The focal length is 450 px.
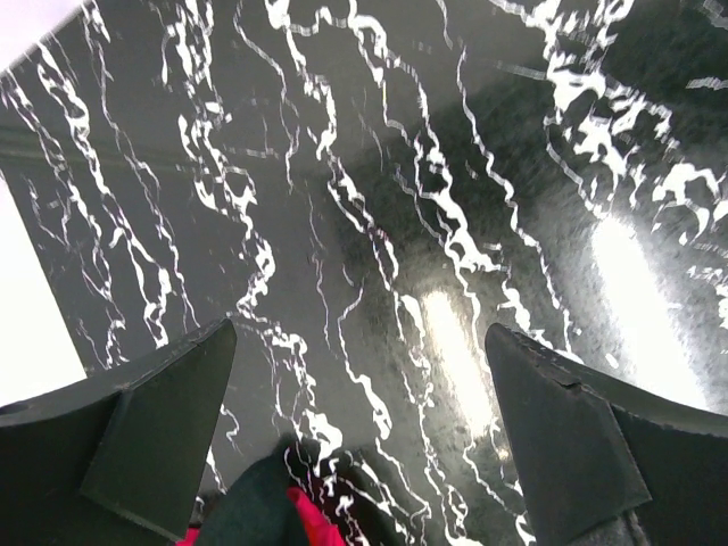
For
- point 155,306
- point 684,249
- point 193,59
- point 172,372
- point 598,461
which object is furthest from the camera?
point 155,306

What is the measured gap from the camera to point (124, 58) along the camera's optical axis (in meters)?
0.371

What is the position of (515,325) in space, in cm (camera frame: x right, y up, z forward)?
(10.2, -3.3, 30.2)

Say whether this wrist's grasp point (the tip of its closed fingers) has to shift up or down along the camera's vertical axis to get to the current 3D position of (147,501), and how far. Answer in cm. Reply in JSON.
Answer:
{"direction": "down", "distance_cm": 2.8}

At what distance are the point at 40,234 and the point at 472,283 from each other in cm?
42.0

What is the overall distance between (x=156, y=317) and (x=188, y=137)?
0.164 metres

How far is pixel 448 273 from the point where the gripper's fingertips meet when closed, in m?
0.174

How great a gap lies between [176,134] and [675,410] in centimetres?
38.4

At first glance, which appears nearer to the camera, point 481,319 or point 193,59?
point 481,319

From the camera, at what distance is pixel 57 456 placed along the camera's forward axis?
0.065 metres

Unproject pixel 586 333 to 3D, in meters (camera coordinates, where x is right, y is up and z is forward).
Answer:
(0.144, -0.037, 0.288)

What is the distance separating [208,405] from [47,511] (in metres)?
0.061

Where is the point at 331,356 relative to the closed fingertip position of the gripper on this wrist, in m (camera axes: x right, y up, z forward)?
(-0.025, -0.044, 0.202)

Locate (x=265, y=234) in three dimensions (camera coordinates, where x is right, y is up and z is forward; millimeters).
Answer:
(-80, 34, 353)

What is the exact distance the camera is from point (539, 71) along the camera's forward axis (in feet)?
0.895

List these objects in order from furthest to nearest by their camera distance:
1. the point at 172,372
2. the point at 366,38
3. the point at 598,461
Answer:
the point at 366,38 > the point at 172,372 > the point at 598,461

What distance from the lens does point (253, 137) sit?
0.344 meters

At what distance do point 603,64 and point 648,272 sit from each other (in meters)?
0.129

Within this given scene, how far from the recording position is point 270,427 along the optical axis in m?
0.382

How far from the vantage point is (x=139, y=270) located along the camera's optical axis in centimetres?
40.1

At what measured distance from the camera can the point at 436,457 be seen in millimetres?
336

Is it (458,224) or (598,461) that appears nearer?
(598,461)

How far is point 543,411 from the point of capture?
104 mm

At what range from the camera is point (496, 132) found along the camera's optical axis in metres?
0.287

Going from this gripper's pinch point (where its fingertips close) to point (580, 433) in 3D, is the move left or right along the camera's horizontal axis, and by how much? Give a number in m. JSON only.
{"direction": "right", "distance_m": 0.044}

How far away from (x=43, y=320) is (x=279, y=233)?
295 mm

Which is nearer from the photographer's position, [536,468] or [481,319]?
[536,468]
